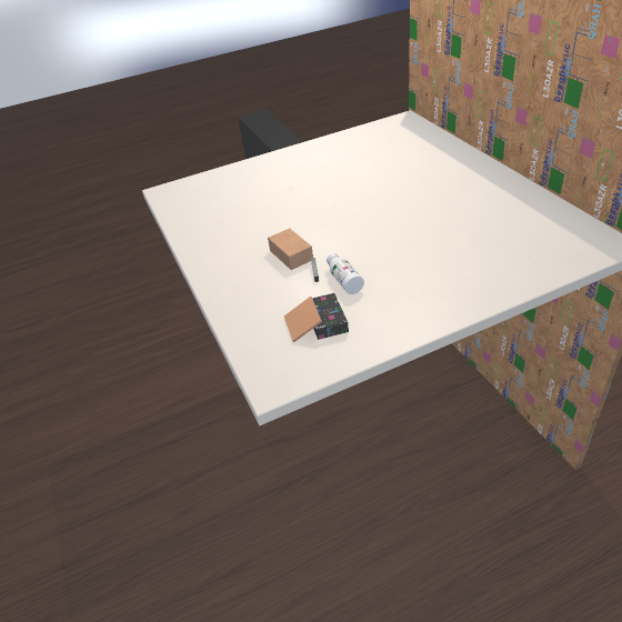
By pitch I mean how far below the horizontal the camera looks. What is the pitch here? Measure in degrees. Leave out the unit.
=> 41
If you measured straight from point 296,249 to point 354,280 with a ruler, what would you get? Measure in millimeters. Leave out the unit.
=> 180
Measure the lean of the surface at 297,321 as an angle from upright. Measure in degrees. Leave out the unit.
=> 59
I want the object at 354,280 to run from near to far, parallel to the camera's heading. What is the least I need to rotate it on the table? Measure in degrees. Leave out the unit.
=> 19
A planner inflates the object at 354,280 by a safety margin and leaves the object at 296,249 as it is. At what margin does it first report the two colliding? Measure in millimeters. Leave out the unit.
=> 50
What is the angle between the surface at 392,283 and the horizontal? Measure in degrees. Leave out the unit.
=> 0
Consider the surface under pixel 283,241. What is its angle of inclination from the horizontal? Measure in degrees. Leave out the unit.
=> 1
